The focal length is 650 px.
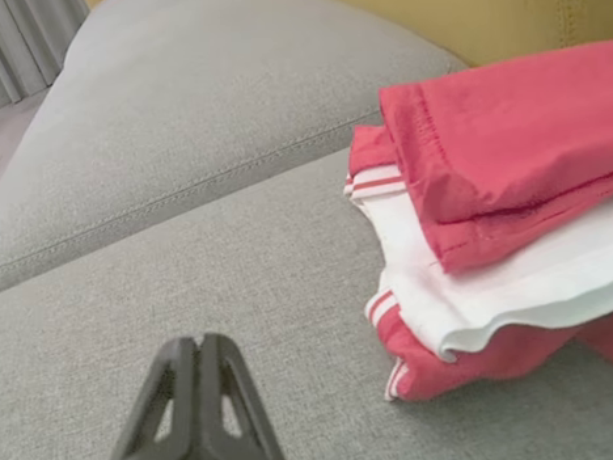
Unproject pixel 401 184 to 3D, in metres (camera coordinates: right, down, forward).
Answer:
(0.039, -0.019, 0.286)

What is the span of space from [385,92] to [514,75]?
1.93 inches

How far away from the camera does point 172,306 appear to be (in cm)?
30.6

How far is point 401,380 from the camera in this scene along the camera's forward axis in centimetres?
19.7

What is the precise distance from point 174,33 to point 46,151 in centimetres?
40.0

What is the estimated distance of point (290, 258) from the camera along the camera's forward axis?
1.036 ft

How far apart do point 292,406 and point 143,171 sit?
0.427 meters

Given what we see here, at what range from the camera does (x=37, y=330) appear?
32.9 cm

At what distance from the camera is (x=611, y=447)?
0.610ft

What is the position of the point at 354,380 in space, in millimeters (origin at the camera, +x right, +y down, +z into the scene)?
(17, 53, 229)

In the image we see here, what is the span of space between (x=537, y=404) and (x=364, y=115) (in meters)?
0.421

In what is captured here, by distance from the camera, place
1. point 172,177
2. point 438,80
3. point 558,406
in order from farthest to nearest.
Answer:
1. point 172,177
2. point 438,80
3. point 558,406

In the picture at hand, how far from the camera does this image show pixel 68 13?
11.060 feet

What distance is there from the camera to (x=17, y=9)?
3.308m

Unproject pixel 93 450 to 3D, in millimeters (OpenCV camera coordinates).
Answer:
(-80, 83, 228)

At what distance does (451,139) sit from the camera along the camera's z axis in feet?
0.863

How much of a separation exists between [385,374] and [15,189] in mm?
575

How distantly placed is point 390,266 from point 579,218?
6.3 centimetres

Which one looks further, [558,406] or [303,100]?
[303,100]

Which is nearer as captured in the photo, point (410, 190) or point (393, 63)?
point (410, 190)

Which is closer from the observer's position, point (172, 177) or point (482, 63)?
point (172, 177)

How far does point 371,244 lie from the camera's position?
30.5cm

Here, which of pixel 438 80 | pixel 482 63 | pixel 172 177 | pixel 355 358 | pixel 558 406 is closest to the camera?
pixel 558 406
